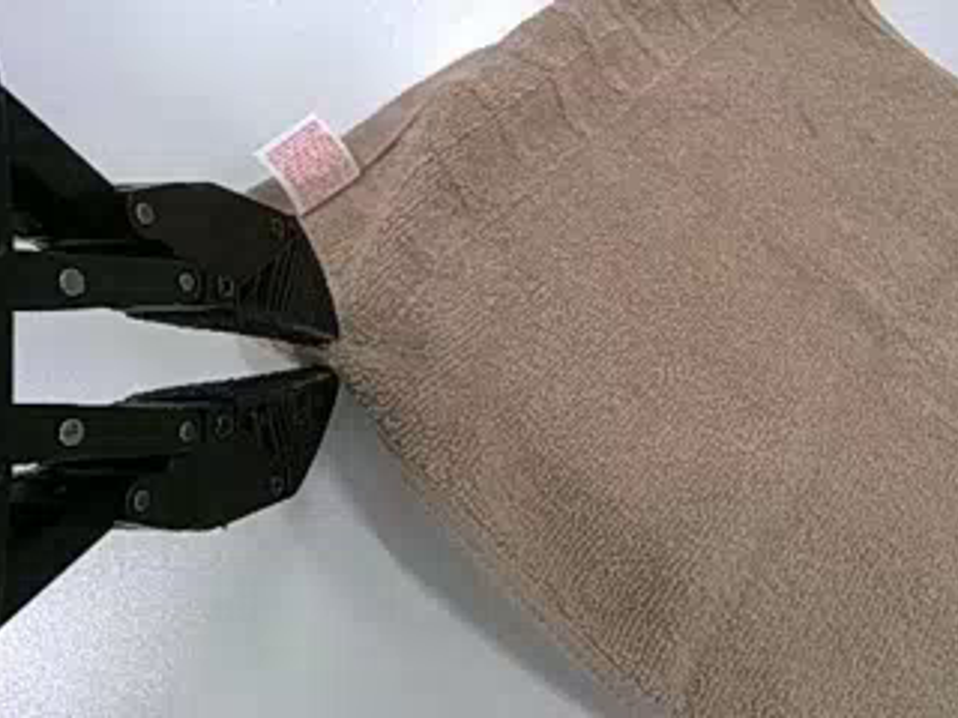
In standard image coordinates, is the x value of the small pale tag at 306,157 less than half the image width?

yes

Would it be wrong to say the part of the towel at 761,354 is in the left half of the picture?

yes

